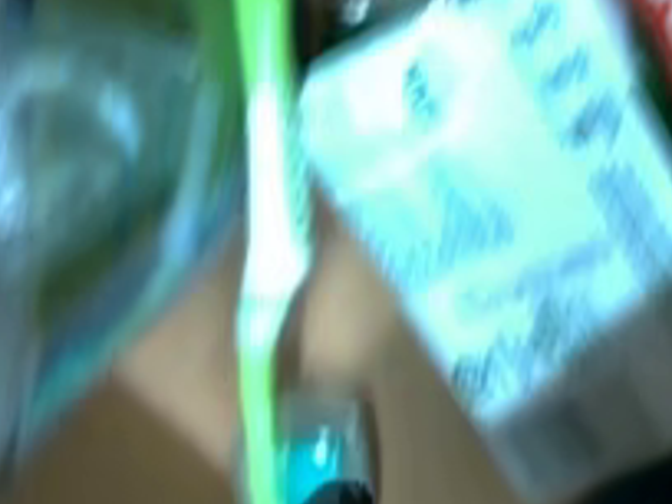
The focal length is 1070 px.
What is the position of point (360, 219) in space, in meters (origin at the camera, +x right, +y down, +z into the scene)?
(0.005, -0.006, 0.177)

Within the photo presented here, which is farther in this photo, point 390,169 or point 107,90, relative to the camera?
point 390,169

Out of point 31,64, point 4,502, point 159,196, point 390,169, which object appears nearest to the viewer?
point 31,64

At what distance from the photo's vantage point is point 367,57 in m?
0.165

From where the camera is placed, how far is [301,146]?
174mm

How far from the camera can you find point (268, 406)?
0.679 feet

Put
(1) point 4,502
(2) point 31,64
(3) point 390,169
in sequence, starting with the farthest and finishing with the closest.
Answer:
(1) point 4,502 → (3) point 390,169 → (2) point 31,64

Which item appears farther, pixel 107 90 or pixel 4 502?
pixel 4 502

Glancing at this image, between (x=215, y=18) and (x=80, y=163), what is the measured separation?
0.133ft

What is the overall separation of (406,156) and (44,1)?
0.225ft

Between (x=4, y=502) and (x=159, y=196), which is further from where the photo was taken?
(x=4, y=502)

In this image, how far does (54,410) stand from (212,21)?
0.056m

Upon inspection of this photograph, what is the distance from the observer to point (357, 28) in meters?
0.186

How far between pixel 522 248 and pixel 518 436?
0.034m

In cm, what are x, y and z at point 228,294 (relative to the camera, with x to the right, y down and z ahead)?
(-2.0, 0.8, 22.3)

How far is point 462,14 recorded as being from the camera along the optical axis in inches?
6.24

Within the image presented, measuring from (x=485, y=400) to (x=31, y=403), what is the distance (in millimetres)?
81

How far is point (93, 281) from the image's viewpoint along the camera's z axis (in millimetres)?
133

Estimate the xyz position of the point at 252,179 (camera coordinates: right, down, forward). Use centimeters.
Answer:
(-1.2, -1.2, 17.1)

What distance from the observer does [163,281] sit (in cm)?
16.0

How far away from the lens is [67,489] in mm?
210

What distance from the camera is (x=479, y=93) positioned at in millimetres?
163

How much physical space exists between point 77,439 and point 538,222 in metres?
0.103
